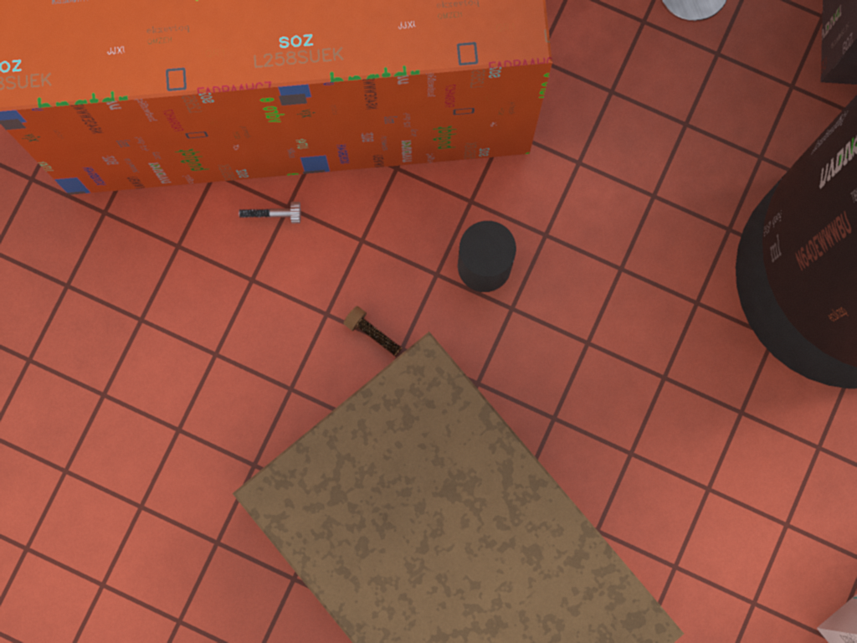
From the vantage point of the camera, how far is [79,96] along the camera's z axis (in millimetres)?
398

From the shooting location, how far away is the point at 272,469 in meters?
0.44

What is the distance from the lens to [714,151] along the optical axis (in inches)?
19.30

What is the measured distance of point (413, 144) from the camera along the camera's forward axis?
1.528 feet

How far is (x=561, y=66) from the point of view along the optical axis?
49.5 cm

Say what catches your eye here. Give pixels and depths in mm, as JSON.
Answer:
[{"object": "bolt", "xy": [274, 213], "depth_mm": 481}]

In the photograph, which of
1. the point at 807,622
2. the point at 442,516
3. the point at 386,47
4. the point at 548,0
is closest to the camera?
the point at 386,47

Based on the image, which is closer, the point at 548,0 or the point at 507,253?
the point at 507,253

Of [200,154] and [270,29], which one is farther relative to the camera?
[200,154]

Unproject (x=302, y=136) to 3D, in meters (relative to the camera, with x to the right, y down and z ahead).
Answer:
(-0.038, -0.056, 0.447)

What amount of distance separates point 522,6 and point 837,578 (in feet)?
0.68

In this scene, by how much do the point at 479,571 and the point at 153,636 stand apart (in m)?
0.11

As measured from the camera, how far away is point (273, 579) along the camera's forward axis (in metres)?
0.47

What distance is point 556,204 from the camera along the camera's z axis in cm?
48.7

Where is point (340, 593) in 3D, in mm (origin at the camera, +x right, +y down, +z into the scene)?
(-26, 80, 431)

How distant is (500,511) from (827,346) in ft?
0.35

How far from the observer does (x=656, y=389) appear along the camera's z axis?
47.7 cm
